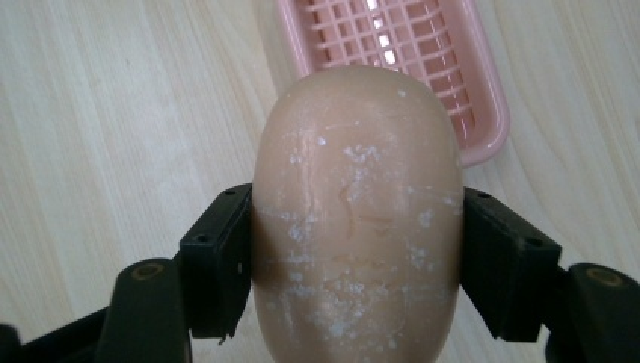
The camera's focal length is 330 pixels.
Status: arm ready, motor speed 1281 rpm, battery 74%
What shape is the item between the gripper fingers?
A rounded oval
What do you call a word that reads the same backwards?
A word that reads the same backwards is called a palindrome.
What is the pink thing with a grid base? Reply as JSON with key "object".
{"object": "plastic basket or soap dish"}
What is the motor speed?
1281 rpm
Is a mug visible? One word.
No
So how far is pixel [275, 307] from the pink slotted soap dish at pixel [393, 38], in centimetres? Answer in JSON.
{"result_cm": 13.0}
